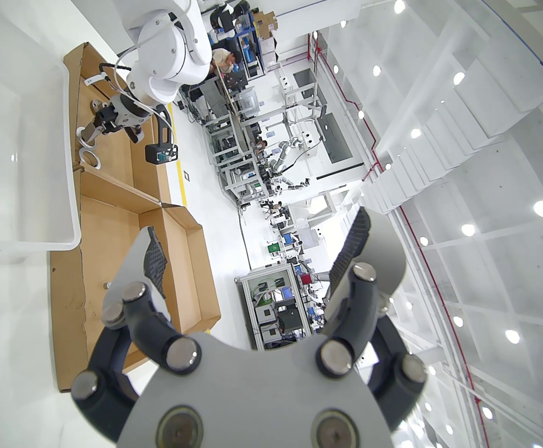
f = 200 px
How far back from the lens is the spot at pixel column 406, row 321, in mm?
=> 5933mm.
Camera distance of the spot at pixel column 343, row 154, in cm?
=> 583cm.
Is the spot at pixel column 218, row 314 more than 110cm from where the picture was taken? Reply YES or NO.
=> NO.
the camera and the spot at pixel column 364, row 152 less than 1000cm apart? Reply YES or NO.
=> YES.
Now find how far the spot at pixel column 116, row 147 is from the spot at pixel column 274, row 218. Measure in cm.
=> 578cm.
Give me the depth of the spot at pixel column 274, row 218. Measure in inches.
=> 246in.
